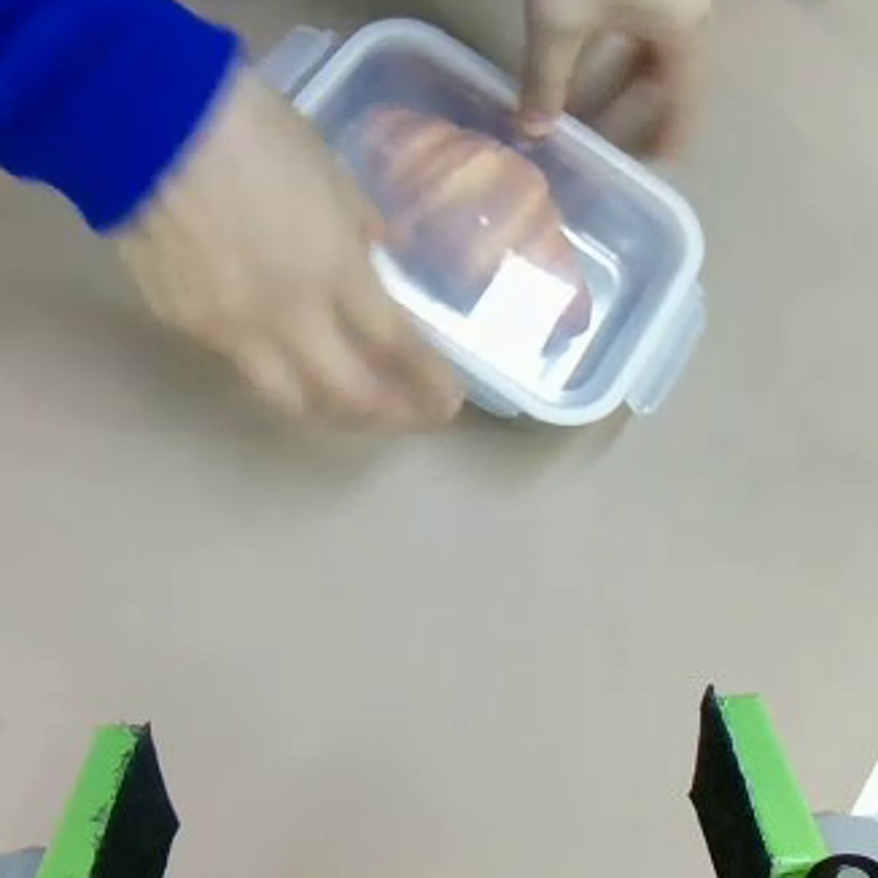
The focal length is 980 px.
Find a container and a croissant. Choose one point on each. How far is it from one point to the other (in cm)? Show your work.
Container: pixel (545, 257), depth ≈ 45.0 cm
Croissant: pixel (467, 203), depth ≈ 43.6 cm
Difference in the image plane ≈ 4.3 cm
Depth difference = 45.0 − 43.6 = 1.4 cm
Straight-line distance = √(difference in the image plane² + depth difference²) = √(4.3² + 1.4²) = 4.5 cm
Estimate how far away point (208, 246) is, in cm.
33.1
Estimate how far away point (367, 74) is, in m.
0.44
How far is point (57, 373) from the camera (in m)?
0.43
